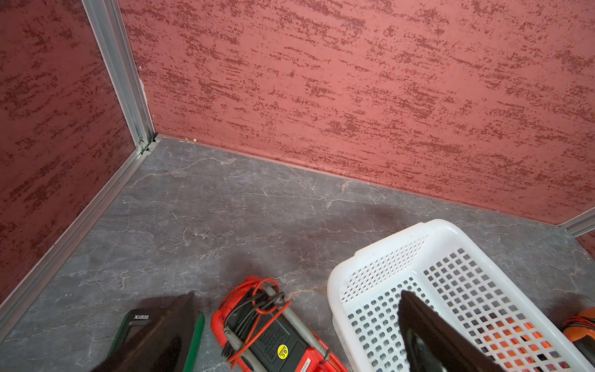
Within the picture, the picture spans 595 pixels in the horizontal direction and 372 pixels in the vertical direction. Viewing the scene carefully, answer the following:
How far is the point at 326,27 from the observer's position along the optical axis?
331 millimetres

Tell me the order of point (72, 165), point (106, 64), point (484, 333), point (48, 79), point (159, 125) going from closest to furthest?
point (48, 79) < point (484, 333) < point (72, 165) < point (106, 64) < point (159, 125)

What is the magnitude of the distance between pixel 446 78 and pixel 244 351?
1.608 ft

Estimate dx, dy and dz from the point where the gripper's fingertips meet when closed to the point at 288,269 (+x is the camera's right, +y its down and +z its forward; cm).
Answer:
(-1.1, 7.9, 24.5)

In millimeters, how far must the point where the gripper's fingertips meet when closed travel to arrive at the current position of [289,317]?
176

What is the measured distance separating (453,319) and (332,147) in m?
0.367

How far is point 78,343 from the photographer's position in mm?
233

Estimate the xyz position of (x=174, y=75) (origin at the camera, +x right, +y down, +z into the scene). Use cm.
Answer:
(-23.0, -19.5, 40.0)

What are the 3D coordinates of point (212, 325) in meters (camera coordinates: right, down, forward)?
(-0.091, 0.146, 0.230)

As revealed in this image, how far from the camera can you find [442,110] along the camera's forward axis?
16.29 inches

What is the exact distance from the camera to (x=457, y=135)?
1.478 feet

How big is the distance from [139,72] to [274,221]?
14.62 inches

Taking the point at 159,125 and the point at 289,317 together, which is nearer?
the point at 289,317

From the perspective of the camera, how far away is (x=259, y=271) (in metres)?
0.328

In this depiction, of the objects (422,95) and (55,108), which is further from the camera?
(422,95)

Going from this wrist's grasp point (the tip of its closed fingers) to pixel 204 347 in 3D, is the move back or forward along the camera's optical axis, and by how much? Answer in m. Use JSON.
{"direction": "forward", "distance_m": 0.162}

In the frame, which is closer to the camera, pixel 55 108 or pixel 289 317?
pixel 289 317

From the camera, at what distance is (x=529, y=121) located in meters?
0.417

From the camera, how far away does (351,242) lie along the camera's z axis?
1.317 feet

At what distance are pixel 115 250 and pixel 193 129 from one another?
27.7 centimetres

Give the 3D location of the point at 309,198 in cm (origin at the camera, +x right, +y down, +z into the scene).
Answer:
(3.0, 2.8, 44.8)

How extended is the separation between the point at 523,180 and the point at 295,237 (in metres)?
0.607

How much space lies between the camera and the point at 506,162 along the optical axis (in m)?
0.492

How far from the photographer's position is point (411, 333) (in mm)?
85

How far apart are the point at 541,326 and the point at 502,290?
4.6 cm

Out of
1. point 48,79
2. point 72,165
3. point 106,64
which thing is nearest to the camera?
point 48,79

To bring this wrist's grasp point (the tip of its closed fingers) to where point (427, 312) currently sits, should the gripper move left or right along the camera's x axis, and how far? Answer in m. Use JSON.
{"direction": "right", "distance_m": 0.049}
